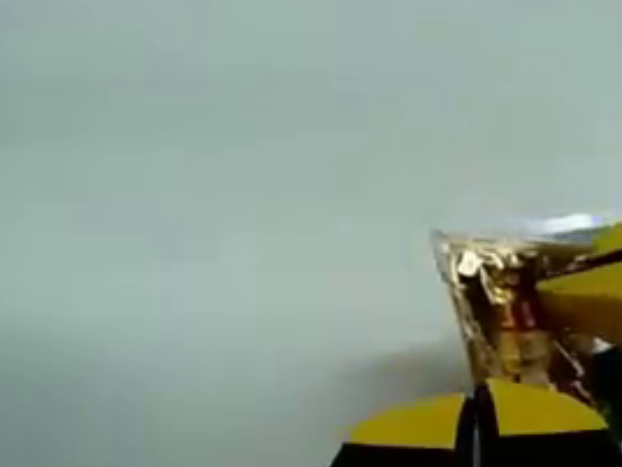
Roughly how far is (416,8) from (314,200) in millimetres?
189

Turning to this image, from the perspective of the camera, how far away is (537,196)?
0.232m

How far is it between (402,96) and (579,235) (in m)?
0.118

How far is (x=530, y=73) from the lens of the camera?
29.7cm

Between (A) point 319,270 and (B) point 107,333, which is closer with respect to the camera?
(B) point 107,333

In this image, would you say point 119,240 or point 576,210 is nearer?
point 119,240

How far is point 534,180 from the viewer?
0.239m

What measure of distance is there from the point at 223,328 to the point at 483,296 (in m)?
0.086

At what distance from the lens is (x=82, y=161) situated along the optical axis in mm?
186

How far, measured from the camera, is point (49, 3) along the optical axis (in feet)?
0.751

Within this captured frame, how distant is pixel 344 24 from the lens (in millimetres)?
276

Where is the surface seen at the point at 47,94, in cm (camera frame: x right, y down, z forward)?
(-12.6, -5.6, 19.8)

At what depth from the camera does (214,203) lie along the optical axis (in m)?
0.191

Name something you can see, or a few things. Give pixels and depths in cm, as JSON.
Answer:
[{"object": "crinkled gold foil sachet", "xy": [514, 300], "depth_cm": 14.1}, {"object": "white table", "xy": [119, 70], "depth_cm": 21.6}]

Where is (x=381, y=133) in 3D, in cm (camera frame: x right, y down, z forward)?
(3.4, -4.8, 23.2)

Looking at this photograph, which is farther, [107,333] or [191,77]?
[191,77]

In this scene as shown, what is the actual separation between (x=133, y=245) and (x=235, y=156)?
0.194ft

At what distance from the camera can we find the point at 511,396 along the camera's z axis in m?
0.094
